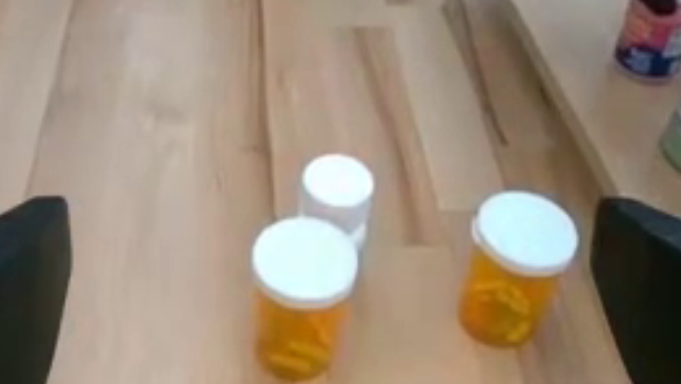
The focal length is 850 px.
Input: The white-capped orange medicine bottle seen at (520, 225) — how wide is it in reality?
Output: around 0.039 meters
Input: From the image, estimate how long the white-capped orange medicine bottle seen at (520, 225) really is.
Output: around 0.075 meters
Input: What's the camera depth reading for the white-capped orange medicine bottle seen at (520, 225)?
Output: around 0.385 meters
